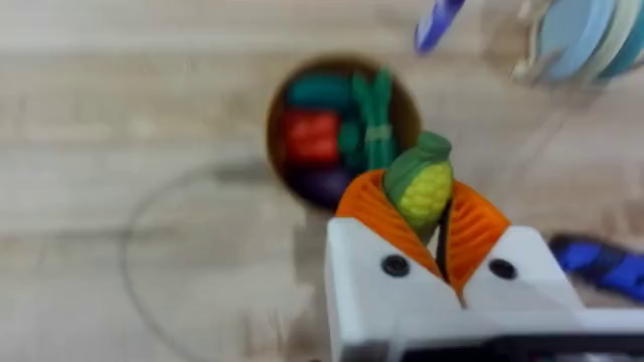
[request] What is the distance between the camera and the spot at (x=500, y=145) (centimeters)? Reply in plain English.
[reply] Along the camera's viewing axis, the spot at (x=500, y=145) is 45.8 cm out.
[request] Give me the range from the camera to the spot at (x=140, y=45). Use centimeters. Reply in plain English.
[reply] The distance from the camera to the spot at (x=140, y=45) is 42.9 cm.
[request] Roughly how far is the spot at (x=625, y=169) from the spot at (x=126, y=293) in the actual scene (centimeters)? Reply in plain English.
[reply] distance from the spot at (x=625, y=169) to the spot at (x=126, y=293) is roughly 61.6 cm
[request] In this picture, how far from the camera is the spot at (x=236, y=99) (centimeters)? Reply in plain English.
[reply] The z-distance from the camera to the spot at (x=236, y=99) is 43.1 cm.
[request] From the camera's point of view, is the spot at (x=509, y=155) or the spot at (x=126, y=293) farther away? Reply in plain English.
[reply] Of the spot at (x=126, y=293) and the spot at (x=509, y=155), the one with the larger depth is the spot at (x=509, y=155).
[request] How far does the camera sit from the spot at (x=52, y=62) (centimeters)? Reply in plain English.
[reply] The depth of the spot at (x=52, y=62) is 41.5 cm.
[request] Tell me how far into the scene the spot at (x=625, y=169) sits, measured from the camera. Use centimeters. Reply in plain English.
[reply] The range from the camera to the spot at (x=625, y=169) is 47.1 cm.
